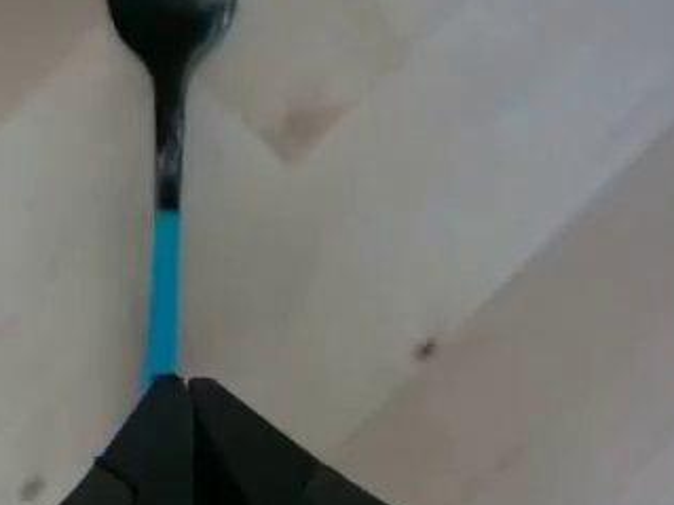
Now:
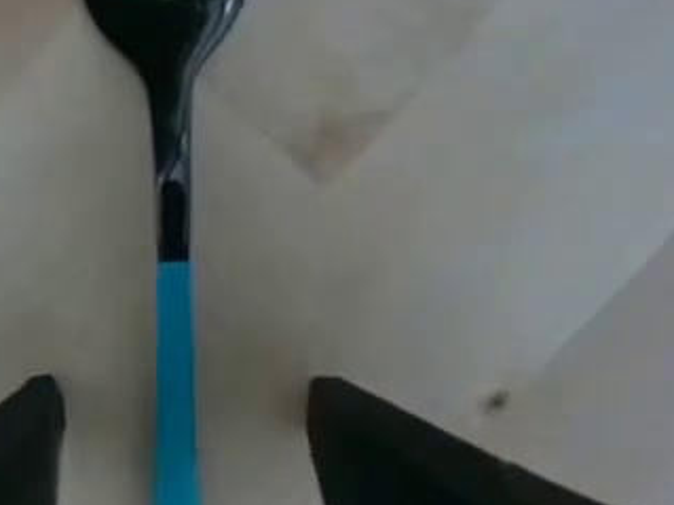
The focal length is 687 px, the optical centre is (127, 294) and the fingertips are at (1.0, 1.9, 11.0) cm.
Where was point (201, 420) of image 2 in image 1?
[184, 357]
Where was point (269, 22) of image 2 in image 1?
[254, 34]
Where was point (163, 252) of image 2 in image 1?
[159, 209]
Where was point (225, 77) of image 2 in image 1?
[218, 78]
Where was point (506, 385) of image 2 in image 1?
[433, 335]
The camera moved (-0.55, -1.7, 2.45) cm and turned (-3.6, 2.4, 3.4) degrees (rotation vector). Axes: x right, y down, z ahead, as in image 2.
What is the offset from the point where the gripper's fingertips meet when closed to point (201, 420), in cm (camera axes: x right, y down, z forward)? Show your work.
Match in image 1: (184, 357)
Lens distortion: small
Corrected for the turn = (184, 357) rotated by (3.6, -2.4, -3.4) degrees = (157, 311)
Shift in y = 311 - 420 = -109 px
Pixels from centre = 311 - 294 = 17 px
Depth = (focal length × move down - pixels from centre × move ahead) / shift = (687 × (-1.7) - 17 × 2.45) / (-109) = (-1167.9 - 41.65) / (-109) = -1209.55 / (-109) = 11.1 cm
Right of the camera = (x - centre x) × depth / focal length = (201 - 127) × 11.1 / 687 = 1.2 cm
Down from the camera = (y - centre y) × depth / focal length = (420 - 294) × 11.1 / 687 = 2.0 cm
From the fingertips = (right, down, depth) - fingertips = (1.2, 2.0, 11.1) - (1.0, 1.9, 11.0) = (0.2, 0.1, 0.1) cm
Is that point where the fingertips would close? yes
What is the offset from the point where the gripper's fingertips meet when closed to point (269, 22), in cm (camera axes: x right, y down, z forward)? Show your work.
Match in image 1: (254, 34)
Lens distortion: small
Corrected for the turn = (254, 34) rotated by (3.6, -2.4, -3.4) degrees = (210, -21)
Shift in x = 210 - 269 = -59 px
Pixels from centre = 210 - 127 = 83 px
Depth = (focal length × move right - pixels from centre × move ahead) / shift = (687 × (-0.55) - 83 × 2.45) / (-59) = (-377.85 - 203.35) / (-59) = -581.2 / (-59) = 9.9 cm
Right of the camera = (x - centre x) × depth / focal length = (269 - 127) × 9.9 / 687 = 2.0 cm
Down from the camera = (y - centre y) × depth / focal length = (22 - 294) × 9.9 / 687 = -3.9 cm
From the fingertips = (right, down, depth) - fingertips = (2.0, -3.9, 9.9) - (1.0, 1.9, 11.0) = (1.0, -5.8, -1.1) cm
Is that point where the fingertips would close? no
